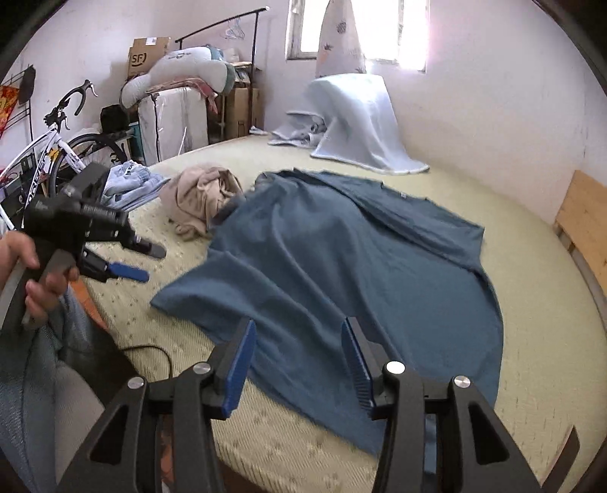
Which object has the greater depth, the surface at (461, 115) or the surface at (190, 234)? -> The surface at (461, 115) is the farther one.
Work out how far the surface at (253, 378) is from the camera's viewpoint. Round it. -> Its depth is about 0.22 meters.
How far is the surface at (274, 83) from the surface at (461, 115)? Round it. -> My estimate is 1.27 meters.
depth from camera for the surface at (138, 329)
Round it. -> About 0.25 meters.
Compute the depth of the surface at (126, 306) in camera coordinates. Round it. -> It's about 0.27 meters away.
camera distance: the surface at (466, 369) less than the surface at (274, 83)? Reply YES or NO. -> YES.
